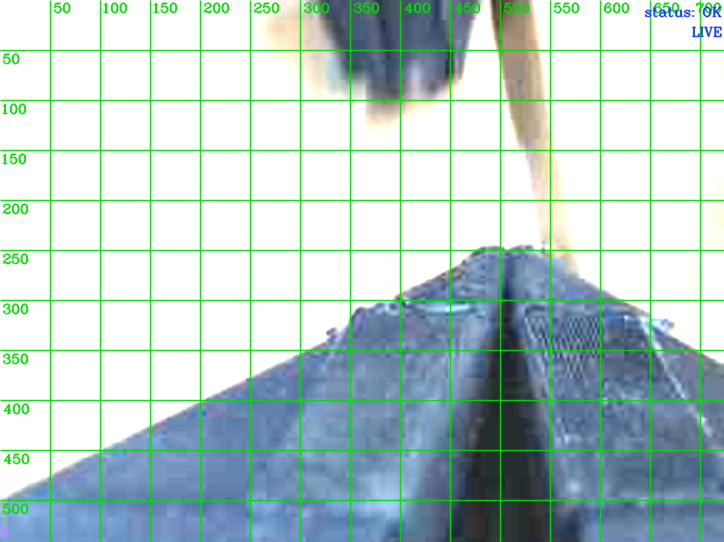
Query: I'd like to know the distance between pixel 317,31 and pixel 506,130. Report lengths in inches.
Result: 1.1 inches
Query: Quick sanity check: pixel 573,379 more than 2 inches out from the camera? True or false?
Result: True
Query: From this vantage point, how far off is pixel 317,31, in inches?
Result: That's 7.3 inches.
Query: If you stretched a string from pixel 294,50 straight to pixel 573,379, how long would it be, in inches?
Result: Best guess: 3.5 inches.
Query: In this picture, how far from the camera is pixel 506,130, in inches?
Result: Depth: 6.7 inches.
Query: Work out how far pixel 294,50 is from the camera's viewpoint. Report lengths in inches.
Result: That's 7.3 inches.
